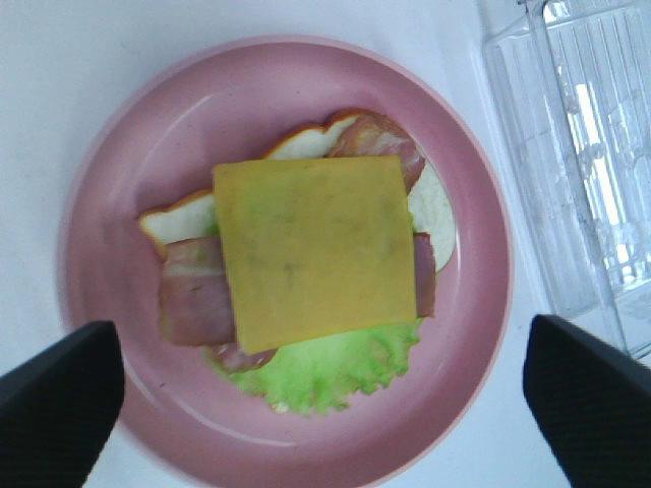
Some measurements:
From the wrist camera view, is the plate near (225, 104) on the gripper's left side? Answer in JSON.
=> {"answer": true}
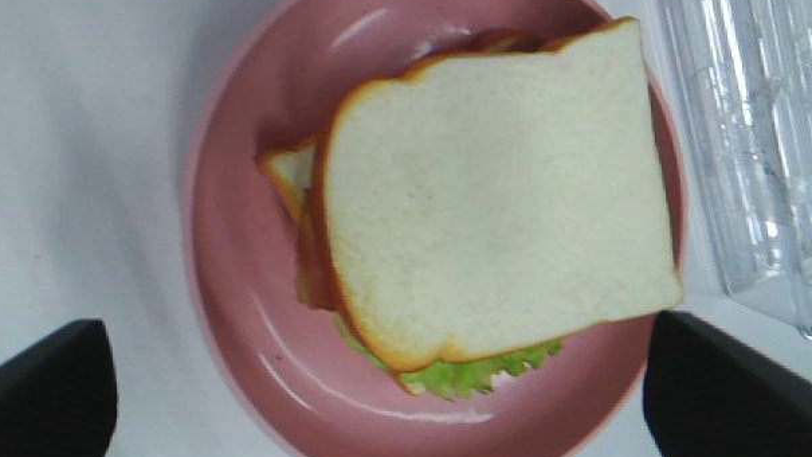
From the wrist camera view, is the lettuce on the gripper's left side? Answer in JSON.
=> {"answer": false}
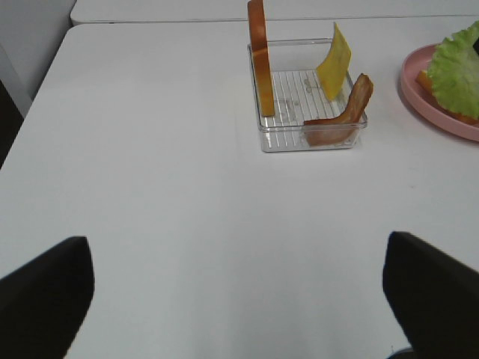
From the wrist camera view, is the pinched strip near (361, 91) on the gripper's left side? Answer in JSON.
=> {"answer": false}
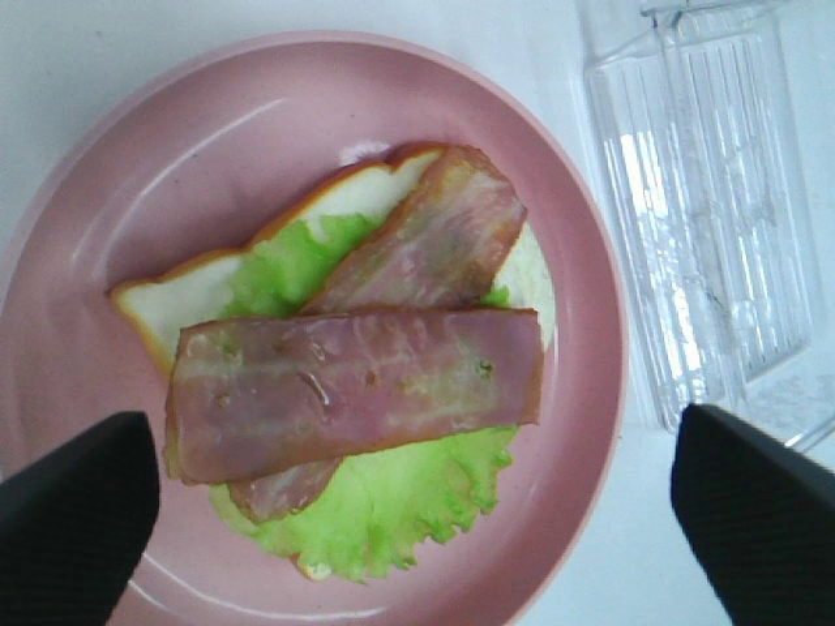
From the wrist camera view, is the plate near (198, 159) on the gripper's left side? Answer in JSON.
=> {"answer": true}
